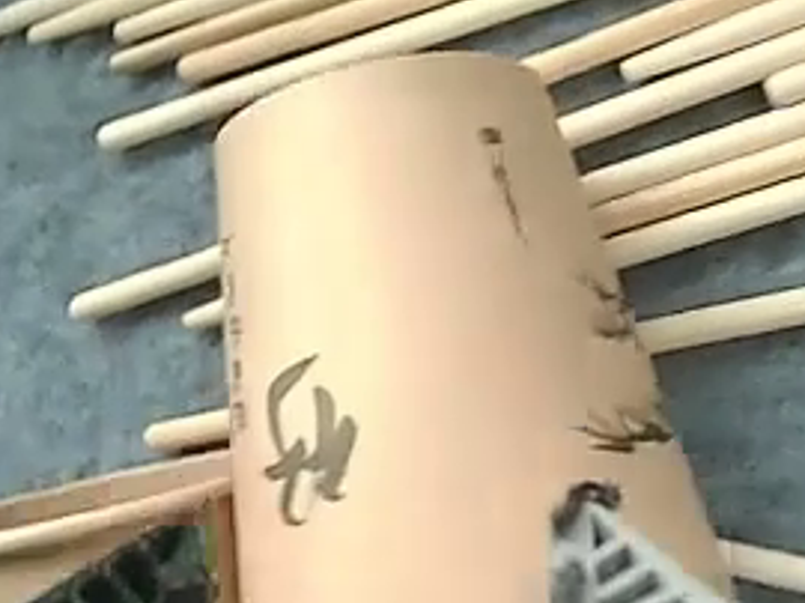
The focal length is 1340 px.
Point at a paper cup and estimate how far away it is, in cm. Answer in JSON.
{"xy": [403, 395], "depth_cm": 17.4}
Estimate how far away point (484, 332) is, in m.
0.176
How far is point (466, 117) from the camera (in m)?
0.191
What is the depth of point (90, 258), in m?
0.280
